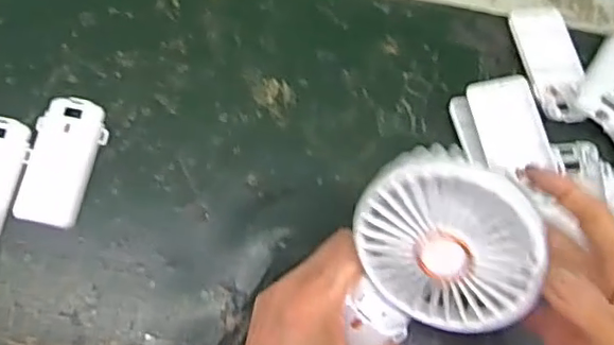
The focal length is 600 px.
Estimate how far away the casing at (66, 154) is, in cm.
44.3
